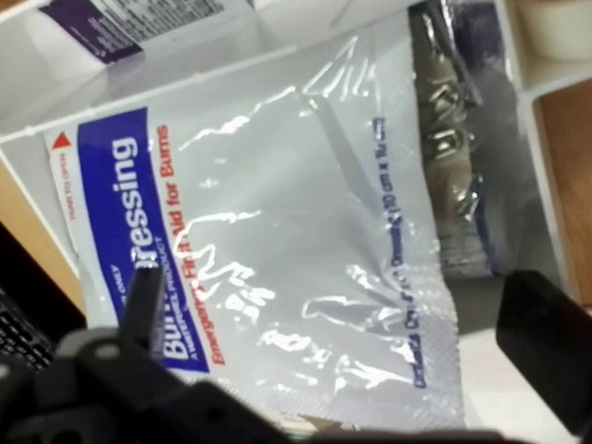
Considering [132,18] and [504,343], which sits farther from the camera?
[132,18]

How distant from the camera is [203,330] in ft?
0.65

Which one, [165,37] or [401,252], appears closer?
[401,252]

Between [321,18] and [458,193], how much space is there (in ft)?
0.19

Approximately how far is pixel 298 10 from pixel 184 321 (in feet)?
0.34

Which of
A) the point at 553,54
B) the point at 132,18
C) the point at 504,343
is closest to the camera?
the point at 553,54

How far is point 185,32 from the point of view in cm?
19.0

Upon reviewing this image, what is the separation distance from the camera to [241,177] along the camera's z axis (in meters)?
0.18

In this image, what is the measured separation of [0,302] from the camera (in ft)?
2.48

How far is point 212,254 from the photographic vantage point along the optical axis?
0.19 metres

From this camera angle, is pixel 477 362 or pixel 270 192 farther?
pixel 477 362

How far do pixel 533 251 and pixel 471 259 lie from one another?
0.062ft

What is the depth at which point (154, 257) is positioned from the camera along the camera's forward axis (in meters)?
0.20

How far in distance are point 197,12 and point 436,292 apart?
0.354 ft

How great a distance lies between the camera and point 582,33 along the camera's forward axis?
0.13 meters

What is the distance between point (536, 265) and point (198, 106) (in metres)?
0.11

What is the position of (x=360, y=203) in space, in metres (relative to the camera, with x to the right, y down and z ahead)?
(0.017, -0.005, 0.168)

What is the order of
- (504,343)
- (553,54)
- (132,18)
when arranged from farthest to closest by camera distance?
(132,18) → (504,343) → (553,54)

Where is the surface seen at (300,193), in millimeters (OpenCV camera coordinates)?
(1, -8, 172)

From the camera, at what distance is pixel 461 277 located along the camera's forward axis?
7.13 inches

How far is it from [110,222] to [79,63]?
0.06 m

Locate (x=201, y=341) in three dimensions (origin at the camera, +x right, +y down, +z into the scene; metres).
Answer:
(-0.031, 0.039, 0.199)

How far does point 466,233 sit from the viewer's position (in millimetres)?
172
